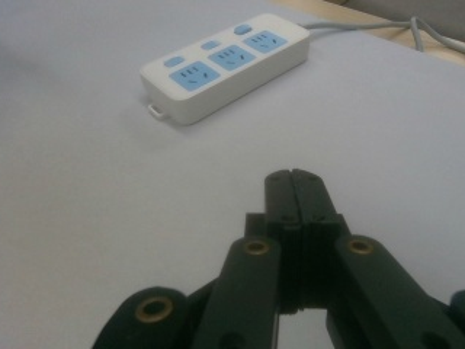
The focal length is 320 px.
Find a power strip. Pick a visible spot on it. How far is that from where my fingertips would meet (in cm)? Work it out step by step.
Where the fingertips would meet: at (287, 192), depth ≈ 11.2 cm
Power strip: at (204, 76), depth ≈ 27.5 cm
Forward = object depth - fingertip depth = 27.5 - 11.2 = 16.3 cm
Right of the fingertips ≈ -6.0 cm
Down from the fingertips ≈ -9.2 cm
Distance = sqrt(forward^2 + right^2 + down^2) = sqrt(16.3^2 + (-6.0)^2 + (-9.2)^2) = 19.7 cm
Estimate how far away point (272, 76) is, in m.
0.316
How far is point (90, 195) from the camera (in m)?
0.233
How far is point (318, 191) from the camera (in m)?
0.098
